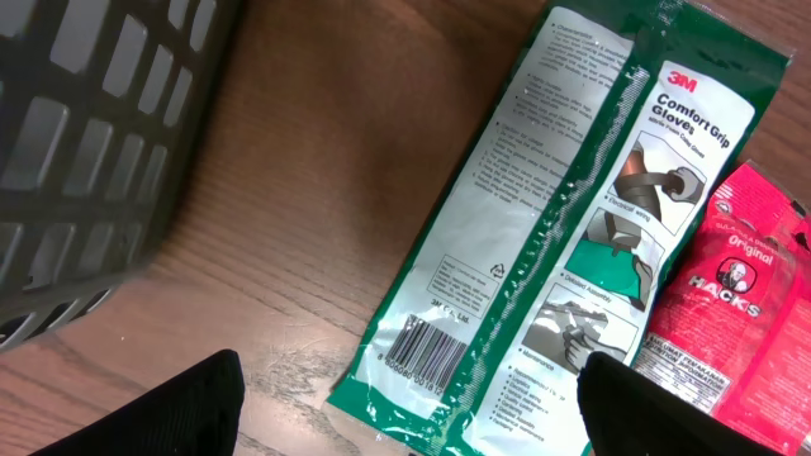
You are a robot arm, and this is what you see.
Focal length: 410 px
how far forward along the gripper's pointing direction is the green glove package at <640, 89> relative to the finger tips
6 inches

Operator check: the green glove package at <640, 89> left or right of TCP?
right

